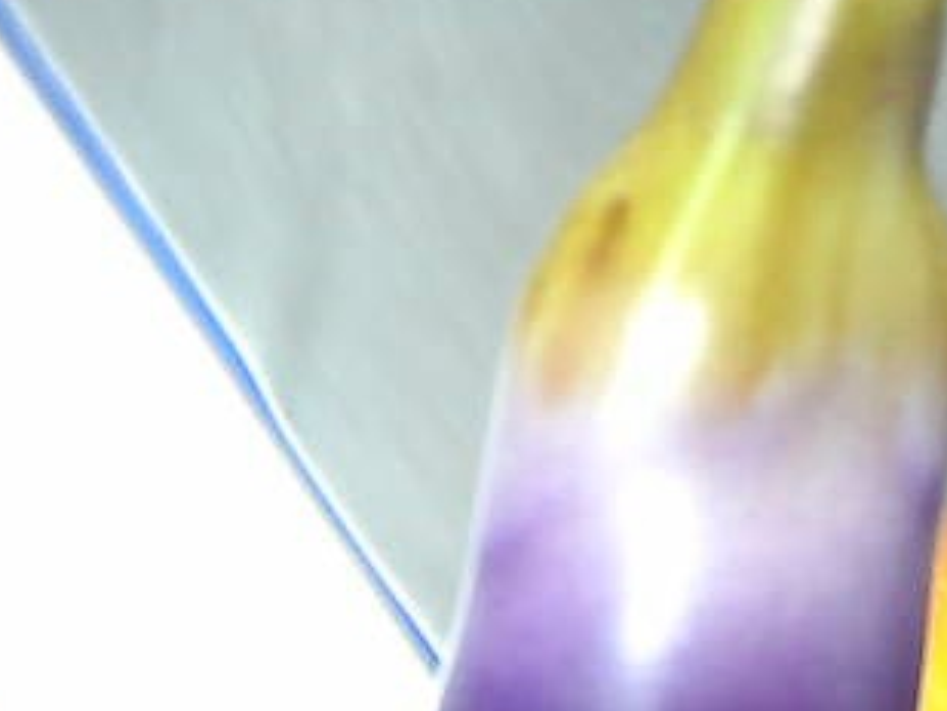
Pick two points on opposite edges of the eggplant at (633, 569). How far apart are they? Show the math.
Real size ~ 3.4 cm
Edge pixels: (477, 550), (924, 605)
Size in the image = sqrt((924 - 477)**2 + (605 - 550)**2) = 450 px
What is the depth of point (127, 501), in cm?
30.7
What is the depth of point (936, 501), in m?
0.11
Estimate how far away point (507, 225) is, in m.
0.29
